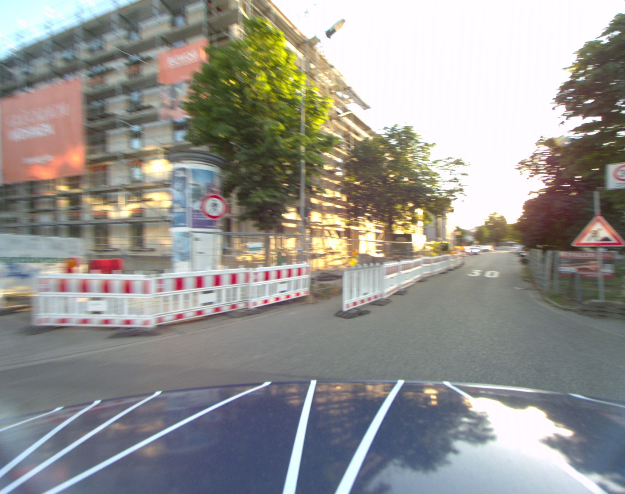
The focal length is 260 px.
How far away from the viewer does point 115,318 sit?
489cm

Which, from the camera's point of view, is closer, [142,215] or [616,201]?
[616,201]

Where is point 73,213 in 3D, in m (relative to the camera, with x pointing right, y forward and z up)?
(-16.87, 18.44, 2.36)

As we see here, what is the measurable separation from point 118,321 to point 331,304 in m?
5.43

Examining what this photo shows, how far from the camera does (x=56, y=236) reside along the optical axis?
17299mm

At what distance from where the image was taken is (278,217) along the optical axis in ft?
31.5

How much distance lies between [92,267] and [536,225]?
20917 mm

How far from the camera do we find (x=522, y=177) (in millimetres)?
14225

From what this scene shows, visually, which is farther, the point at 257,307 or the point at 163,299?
the point at 257,307

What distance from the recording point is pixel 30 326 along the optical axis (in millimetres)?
5589

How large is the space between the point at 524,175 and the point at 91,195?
26456 millimetres

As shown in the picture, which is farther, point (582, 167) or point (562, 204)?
point (562, 204)

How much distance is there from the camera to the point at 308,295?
805 centimetres

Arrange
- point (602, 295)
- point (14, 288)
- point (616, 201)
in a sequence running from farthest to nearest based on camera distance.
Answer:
1. point (602, 295)
2. point (14, 288)
3. point (616, 201)

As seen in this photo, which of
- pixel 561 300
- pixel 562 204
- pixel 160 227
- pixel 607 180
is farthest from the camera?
pixel 160 227

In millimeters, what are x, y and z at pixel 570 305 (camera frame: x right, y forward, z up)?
(7595, 7529, -1713)

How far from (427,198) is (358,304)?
12.7 meters

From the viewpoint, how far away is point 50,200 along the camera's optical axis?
19219 mm

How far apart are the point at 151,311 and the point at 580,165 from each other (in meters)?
13.3

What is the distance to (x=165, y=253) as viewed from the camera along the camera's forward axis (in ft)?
51.6

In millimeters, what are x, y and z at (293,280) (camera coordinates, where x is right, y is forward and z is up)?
(-529, 7310, -954)

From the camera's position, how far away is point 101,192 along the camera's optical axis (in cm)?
1664

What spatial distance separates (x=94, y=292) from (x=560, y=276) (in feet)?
42.0
